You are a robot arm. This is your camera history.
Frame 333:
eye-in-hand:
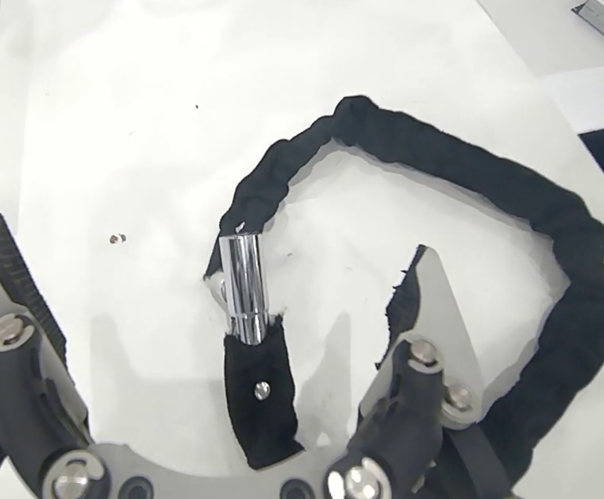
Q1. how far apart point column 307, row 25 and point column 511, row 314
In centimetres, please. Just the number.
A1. 23.3

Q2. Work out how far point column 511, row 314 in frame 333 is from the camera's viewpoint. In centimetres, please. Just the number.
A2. 20.7

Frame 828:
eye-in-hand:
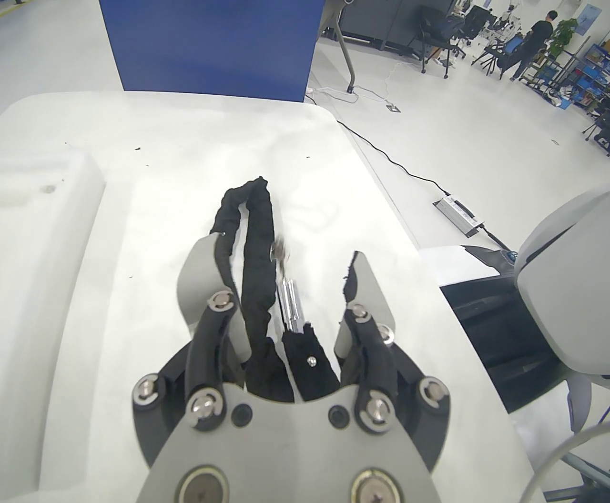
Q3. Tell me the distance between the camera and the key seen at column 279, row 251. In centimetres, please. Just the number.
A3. 25.3

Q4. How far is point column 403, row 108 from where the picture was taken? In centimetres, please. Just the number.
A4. 222.4

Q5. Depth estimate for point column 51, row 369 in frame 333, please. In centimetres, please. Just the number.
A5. 7.5

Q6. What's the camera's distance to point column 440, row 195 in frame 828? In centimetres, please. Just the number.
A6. 149.6

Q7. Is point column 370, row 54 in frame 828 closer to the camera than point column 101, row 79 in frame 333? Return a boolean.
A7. false

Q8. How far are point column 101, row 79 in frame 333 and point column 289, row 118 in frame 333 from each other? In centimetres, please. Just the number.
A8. 13.8

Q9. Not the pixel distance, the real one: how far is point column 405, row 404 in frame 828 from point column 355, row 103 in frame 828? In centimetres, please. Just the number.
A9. 253.8

